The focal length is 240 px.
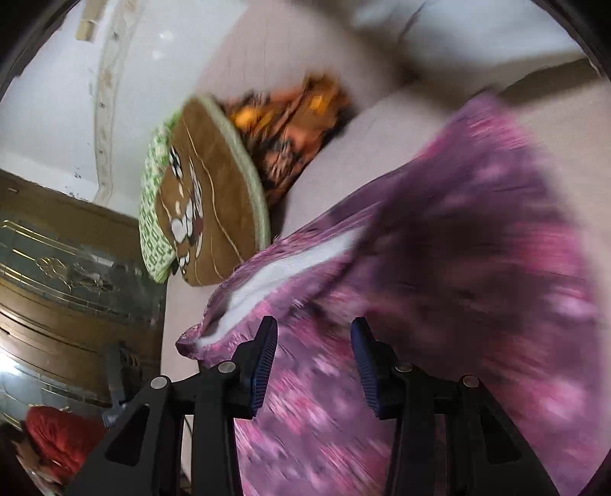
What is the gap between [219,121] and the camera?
0.792 feet

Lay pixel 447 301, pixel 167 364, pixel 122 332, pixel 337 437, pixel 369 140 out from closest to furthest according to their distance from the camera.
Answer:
pixel 447 301 → pixel 337 437 → pixel 369 140 → pixel 167 364 → pixel 122 332

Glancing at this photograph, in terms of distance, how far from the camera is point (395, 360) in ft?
0.263

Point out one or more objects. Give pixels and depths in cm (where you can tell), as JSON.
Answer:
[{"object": "orange-and-black printed fabric", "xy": [290, 126], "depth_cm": 23.5}, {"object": "wooden cabinet", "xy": [68, 275]}]

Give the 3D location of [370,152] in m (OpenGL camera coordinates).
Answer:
(0.057, 0.101, -0.195)

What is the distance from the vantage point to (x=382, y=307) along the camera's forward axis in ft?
0.442

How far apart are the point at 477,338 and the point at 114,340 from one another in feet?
4.520

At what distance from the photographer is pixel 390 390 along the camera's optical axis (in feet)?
0.224

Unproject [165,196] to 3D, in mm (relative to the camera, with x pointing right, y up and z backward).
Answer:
(-321, 145, -441)

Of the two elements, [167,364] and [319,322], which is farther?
[167,364]

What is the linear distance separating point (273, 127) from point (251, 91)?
0.070 m

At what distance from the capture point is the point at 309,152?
25.5cm

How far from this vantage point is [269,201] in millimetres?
271

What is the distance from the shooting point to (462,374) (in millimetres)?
86

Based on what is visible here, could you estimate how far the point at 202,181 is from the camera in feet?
0.941

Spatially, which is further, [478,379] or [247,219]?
[247,219]

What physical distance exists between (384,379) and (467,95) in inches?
8.19

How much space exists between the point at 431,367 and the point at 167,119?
79.2 cm
